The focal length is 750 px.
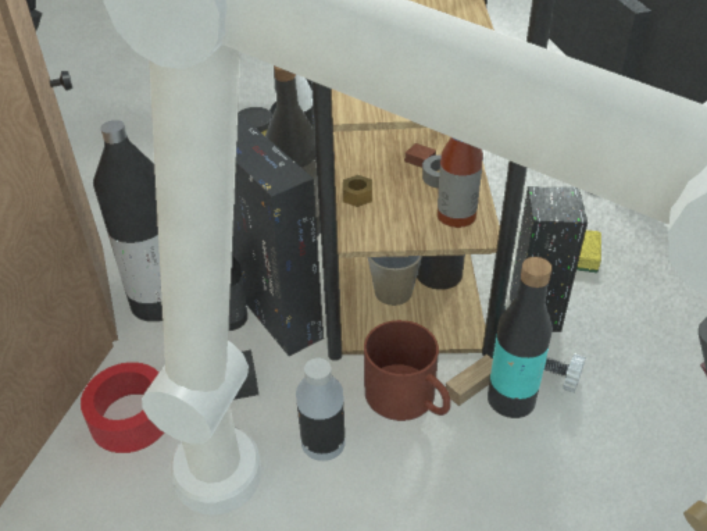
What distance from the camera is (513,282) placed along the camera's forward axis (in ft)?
3.601

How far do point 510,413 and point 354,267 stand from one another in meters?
0.332

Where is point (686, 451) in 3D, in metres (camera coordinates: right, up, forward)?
(0.392, -0.219, 0.937)

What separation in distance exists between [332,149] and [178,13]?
0.384m

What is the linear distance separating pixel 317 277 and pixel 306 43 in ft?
1.892

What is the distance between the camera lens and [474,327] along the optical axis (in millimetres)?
1073

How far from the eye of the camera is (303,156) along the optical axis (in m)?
1.112

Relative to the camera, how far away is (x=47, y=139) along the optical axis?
83.5 cm

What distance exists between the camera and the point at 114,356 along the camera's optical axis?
41.36 inches

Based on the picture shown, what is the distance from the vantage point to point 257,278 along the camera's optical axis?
40.27 inches

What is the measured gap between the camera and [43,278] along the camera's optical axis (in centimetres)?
87.5

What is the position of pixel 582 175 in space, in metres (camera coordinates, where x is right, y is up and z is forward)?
(0.119, 0.047, 0.406)

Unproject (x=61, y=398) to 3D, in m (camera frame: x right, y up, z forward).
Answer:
(-0.382, -0.174, 0.961)

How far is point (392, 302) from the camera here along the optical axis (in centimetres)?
110.0

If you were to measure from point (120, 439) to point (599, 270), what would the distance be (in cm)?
73.2

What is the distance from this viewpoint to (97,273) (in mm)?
1003
